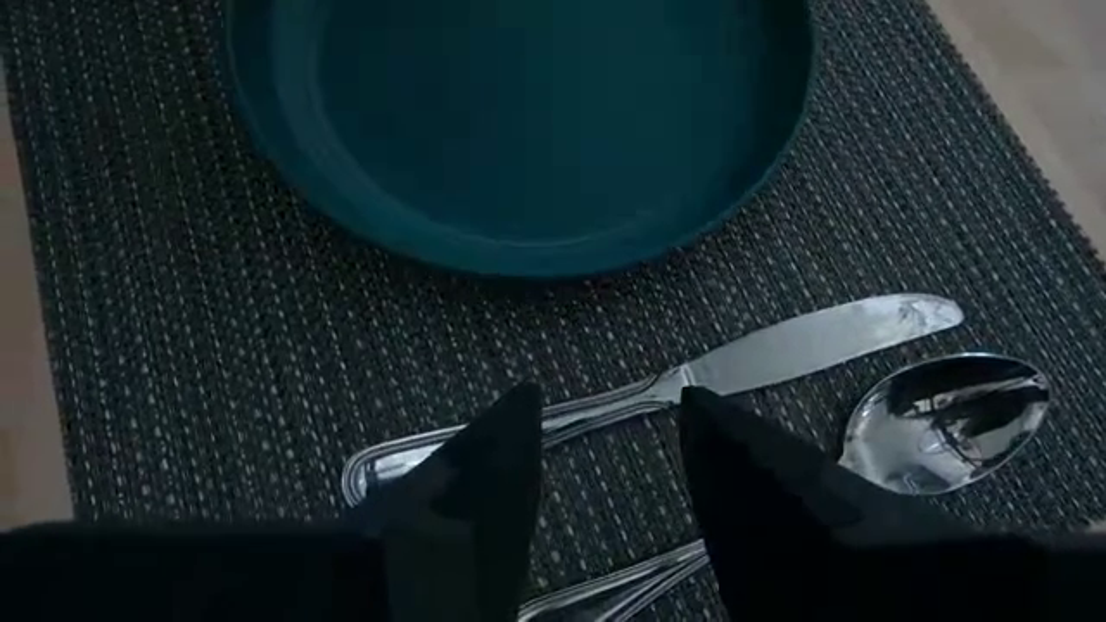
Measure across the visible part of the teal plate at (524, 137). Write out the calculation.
True span ≈ 17.9 cm
Edges: (254, 139), (790, 139)
Apparent span = 790 - 254 = 536 px
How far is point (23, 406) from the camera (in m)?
0.181
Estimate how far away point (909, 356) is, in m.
0.198
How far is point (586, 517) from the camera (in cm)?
17.5
